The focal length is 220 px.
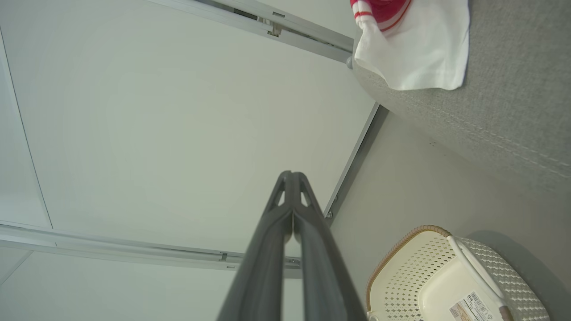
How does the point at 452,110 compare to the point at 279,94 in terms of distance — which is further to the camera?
the point at 279,94

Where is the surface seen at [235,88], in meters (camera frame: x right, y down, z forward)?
(-0.161, -0.238, 0.718)

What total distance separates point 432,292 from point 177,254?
999 mm

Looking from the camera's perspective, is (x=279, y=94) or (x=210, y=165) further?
(x=210, y=165)

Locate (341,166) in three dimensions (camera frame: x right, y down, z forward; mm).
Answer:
(232, 26, 901)

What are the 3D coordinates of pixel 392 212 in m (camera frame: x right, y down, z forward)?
(0.348, 0.169, 0.702)

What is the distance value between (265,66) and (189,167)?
0.47 metres

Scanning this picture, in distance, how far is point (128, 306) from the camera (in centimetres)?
79.0

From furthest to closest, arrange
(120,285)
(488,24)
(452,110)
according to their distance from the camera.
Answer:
(120,285) > (452,110) > (488,24)

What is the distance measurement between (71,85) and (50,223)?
656 millimetres

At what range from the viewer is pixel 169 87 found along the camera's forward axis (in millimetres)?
696

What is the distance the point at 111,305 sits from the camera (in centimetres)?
80.2

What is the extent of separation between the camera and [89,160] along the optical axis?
78.1 cm

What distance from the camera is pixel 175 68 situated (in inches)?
26.47

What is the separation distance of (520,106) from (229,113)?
71.7 cm

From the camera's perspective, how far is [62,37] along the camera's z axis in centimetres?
59.6

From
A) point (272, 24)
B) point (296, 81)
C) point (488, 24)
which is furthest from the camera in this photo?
point (296, 81)

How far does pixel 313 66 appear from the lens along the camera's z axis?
70.7 centimetres

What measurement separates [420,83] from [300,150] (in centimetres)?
63.9

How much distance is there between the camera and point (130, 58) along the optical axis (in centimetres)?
64.3

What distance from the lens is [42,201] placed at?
84.0 centimetres

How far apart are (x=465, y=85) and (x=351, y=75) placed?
23.18 inches

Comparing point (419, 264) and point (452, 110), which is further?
point (419, 264)
